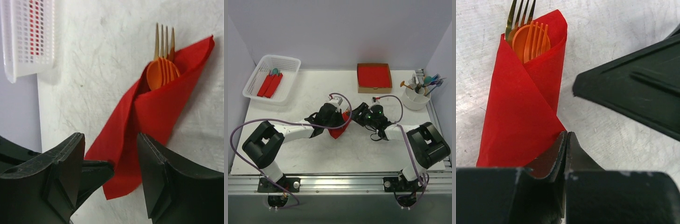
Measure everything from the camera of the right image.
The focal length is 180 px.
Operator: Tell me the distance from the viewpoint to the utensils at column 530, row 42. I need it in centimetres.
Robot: Depth: 18.4 centimetres.
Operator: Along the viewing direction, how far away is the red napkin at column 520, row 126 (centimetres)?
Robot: Roughly 15.2 centimetres.
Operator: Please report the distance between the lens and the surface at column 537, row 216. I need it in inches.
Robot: Looks like 2.0 inches.
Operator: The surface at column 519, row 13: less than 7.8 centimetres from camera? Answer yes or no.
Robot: No.
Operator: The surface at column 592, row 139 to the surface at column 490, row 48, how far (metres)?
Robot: Roughly 0.152 metres in a straight line.
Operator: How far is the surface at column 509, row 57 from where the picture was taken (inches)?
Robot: 6.7 inches from the camera.
